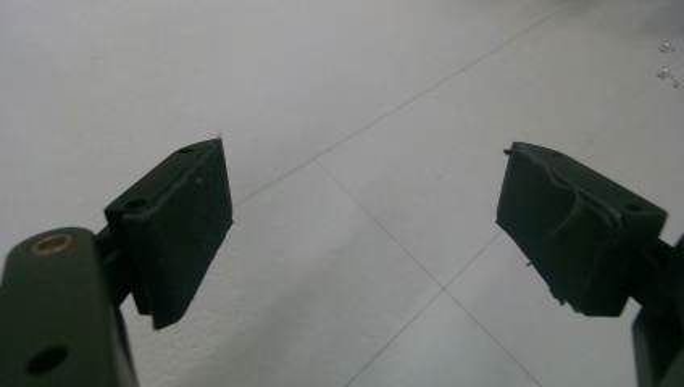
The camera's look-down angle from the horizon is 56°.
